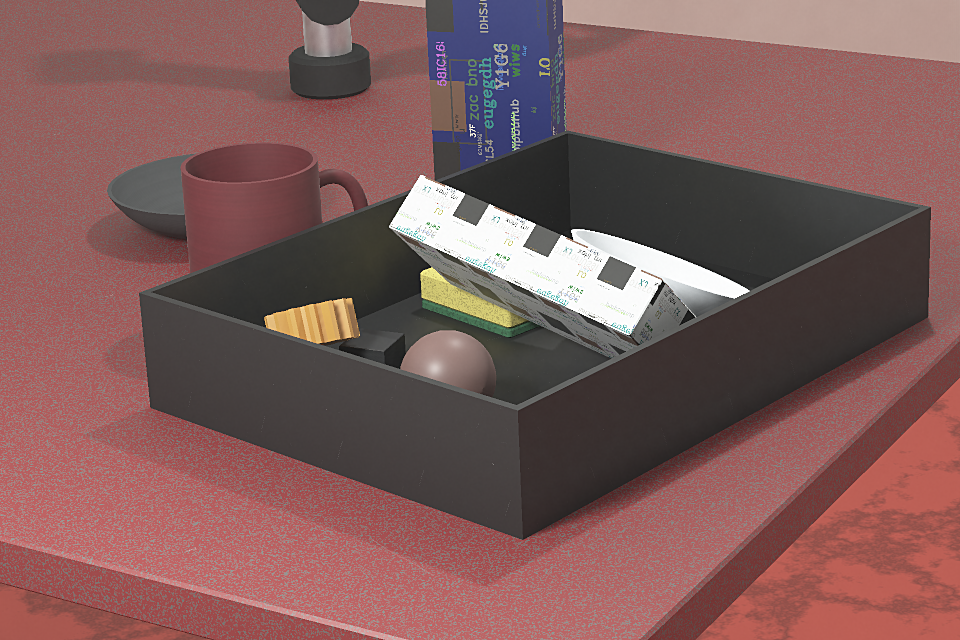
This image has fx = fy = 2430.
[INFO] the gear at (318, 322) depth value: 144 centimeters.
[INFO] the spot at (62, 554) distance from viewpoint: 130 centimeters.
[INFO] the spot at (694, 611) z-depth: 123 centimeters.
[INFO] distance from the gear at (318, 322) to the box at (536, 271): 13 centimeters.
